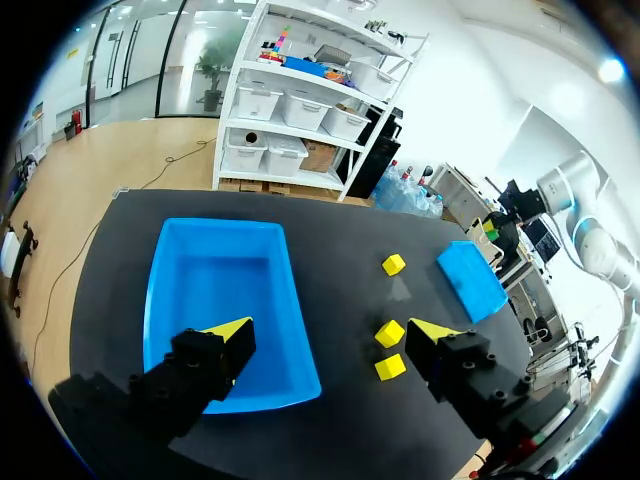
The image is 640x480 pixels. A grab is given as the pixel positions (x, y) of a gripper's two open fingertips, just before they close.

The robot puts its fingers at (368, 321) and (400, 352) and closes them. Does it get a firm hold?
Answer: Yes

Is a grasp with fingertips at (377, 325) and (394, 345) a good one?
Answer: Yes

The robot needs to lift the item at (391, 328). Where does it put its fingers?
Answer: [[375, 325], [396, 346]]

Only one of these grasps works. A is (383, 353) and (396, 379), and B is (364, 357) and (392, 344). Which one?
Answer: A

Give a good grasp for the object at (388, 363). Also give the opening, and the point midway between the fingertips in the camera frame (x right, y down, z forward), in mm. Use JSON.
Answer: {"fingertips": [[377, 350], [390, 387]], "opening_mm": 64, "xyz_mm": [81, 187, 269]}

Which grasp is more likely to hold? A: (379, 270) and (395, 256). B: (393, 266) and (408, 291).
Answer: A

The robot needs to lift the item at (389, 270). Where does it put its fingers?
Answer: [[382, 256], [398, 280]]

